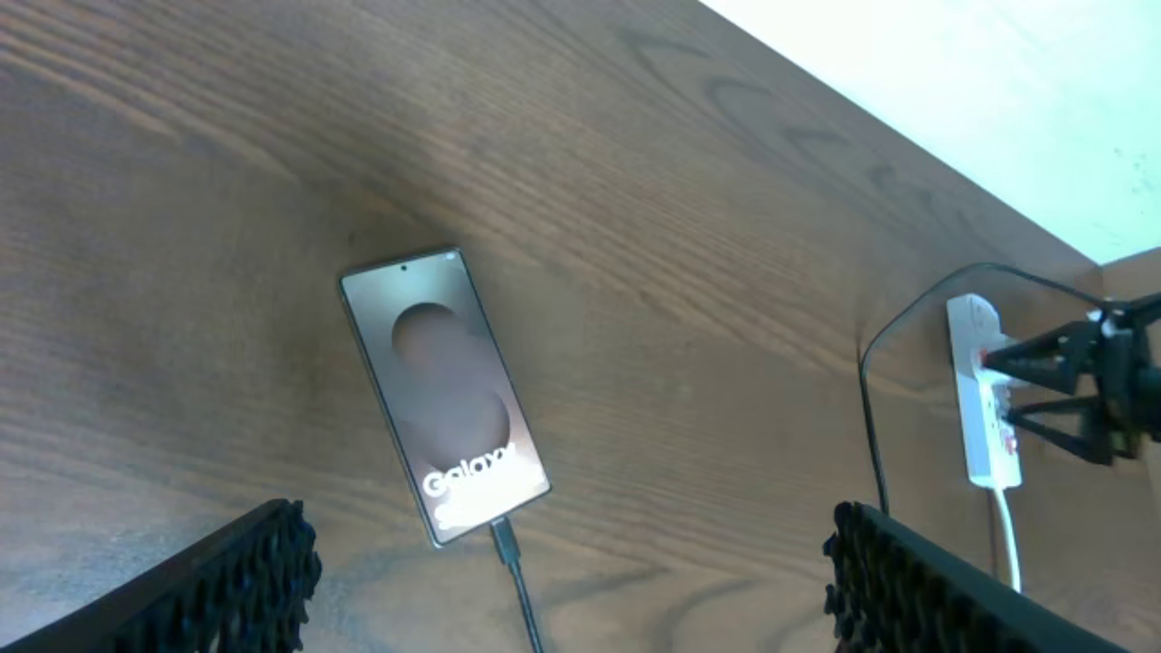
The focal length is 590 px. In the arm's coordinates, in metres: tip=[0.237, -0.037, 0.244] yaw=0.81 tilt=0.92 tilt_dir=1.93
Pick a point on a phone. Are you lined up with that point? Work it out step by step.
Phone: at (478, 474)
Spot straight below the gripper: (336, 535)
Error right in the picture ≈ 0.070 m
Error up in the picture ≈ 0.035 m
Picture right, in the arm's axes = (cos(yaw), sin(yaw)) = (cos(0.81), sin(0.81)) = (0.689, 0.724)
Picture up, in the arm's axes = (-sin(yaw), cos(yaw)) = (-0.724, 0.689)
Move = error right × picture right + error up × picture up = 0.070 × (0.689, 0.724) + 0.035 × (-0.724, 0.689) = (0.023, 0.075) m
Goal = tip + move = (0.237, -0.037) + (0.023, 0.075) = (0.260, 0.038) m
Distance to move = √(0.023² + 0.075²) = 0.078 m
Lined up (within 0.02 m)? 0.078 ≥ 0.02, so no
